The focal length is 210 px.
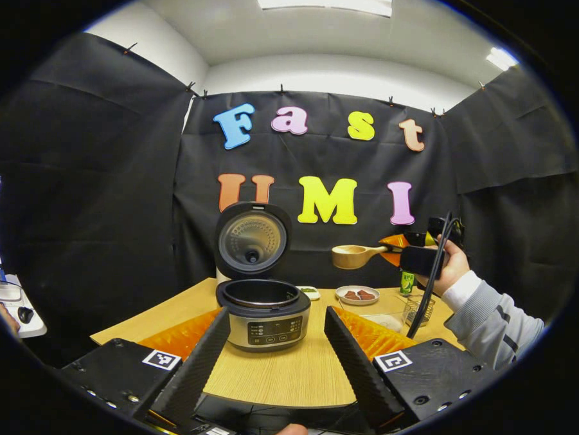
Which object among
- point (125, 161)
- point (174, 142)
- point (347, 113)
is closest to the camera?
point (125, 161)

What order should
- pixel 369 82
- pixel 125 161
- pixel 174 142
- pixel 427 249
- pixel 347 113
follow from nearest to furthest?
1. pixel 427 249
2. pixel 125 161
3. pixel 174 142
4. pixel 347 113
5. pixel 369 82

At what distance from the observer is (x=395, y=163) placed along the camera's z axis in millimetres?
1139

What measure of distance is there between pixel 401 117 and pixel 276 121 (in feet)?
2.954

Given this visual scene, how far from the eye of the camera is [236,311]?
0.355 m

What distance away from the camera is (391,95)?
4.021ft

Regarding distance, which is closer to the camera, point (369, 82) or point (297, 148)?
point (297, 148)

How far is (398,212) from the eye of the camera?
111.1 centimetres

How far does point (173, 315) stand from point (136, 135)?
3.192ft

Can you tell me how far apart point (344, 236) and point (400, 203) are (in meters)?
0.423

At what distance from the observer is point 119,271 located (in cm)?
69.6

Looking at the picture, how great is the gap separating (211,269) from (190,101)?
1305 mm

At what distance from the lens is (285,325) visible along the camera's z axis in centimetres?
36.5

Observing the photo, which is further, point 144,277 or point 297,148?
point 297,148

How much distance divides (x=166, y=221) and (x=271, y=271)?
2.506 feet

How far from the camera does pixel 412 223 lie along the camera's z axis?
109.7cm

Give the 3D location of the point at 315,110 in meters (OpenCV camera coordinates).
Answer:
(0.168, -0.791, 1.158)

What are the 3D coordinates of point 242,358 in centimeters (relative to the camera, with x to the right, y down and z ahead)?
(-10.1, 34.4, 33.6)

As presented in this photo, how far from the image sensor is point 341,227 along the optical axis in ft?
3.740

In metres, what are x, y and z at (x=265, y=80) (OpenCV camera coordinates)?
(-0.213, -1.405, 1.440)

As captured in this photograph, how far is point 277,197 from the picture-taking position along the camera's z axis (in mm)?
1145

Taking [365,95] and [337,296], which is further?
[365,95]

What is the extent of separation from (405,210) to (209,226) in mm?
1152
